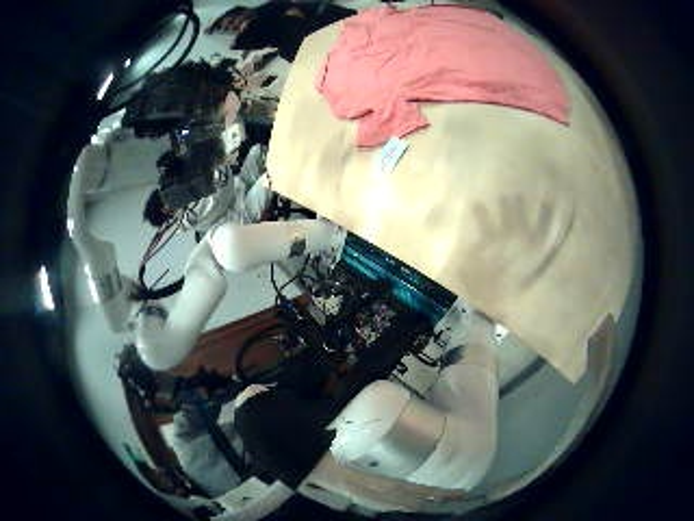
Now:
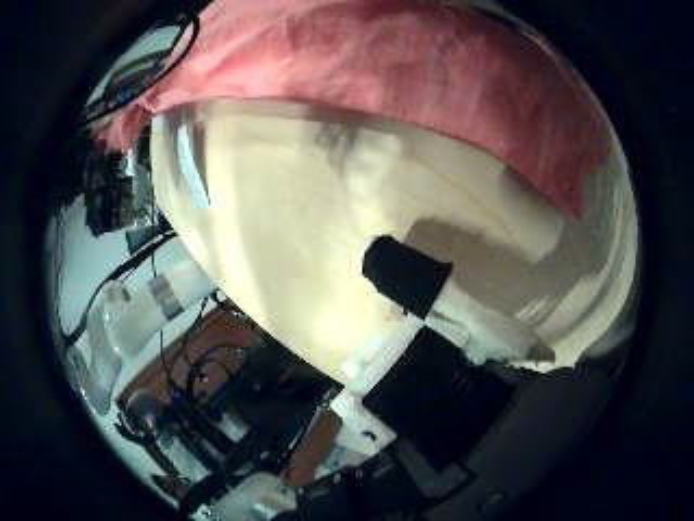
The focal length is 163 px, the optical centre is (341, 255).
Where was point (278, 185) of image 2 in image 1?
[449, 156]
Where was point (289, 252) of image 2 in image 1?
[449, 180]
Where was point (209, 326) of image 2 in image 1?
[253, 326]
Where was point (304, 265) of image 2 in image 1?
[456, 184]
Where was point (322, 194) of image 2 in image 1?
[466, 159]
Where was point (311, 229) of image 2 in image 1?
[461, 169]
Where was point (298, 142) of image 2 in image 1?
[458, 144]
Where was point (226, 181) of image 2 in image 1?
[417, 153]
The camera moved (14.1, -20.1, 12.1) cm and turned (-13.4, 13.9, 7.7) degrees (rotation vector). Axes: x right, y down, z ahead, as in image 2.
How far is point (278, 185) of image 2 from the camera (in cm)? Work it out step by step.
In image 1: (449, 156)
Lens distortion: too large to triangulate
Depth ≈ 8.5 cm
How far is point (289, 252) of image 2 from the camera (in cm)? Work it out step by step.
In image 1: (449, 180)
Lens distortion: too large to triangulate
Depth ≈ 10.7 cm
